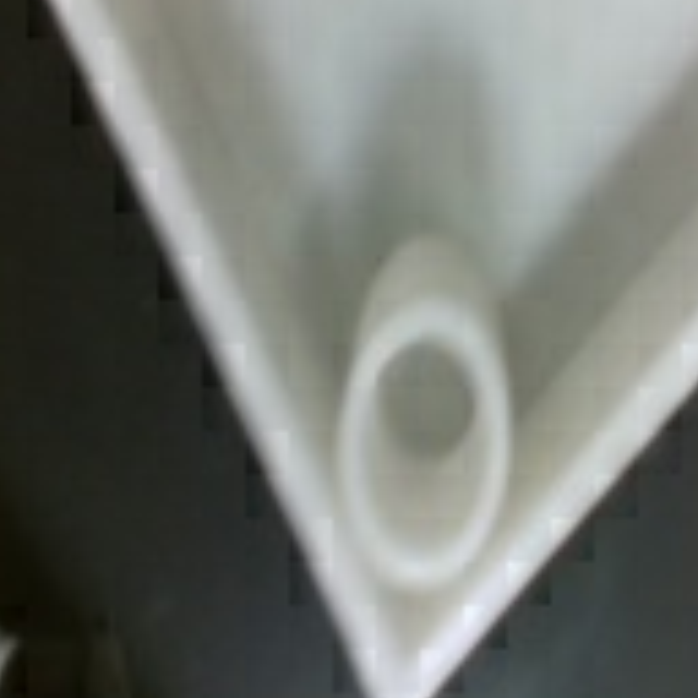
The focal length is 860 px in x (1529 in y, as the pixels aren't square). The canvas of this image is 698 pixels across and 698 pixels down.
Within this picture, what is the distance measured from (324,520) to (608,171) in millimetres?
75

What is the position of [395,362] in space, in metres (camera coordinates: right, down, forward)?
(0.010, 0.002, 0.194)

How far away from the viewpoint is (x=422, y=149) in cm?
18.5

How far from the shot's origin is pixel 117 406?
199 millimetres

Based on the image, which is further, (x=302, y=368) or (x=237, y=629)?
(x=237, y=629)

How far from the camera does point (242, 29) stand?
18.3cm

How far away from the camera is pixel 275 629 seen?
8.16 inches

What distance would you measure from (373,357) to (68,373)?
0.237 feet

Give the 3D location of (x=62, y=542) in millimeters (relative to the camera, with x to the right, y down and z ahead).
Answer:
(-65, 24, 206)

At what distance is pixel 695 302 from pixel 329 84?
80mm

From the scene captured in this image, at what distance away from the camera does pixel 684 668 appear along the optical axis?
0.20 m

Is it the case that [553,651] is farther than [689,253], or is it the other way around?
[553,651]

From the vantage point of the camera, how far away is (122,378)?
19.8 cm

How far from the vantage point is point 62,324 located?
0.20 meters

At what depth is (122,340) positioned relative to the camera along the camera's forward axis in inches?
7.75

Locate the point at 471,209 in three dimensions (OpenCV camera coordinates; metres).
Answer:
(0.027, -0.017, 0.187)

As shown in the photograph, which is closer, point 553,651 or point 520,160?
point 520,160

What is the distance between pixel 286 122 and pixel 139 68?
34mm

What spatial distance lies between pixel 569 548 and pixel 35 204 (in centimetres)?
12.7

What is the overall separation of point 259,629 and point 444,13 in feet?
0.30

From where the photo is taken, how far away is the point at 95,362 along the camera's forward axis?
0.649 ft
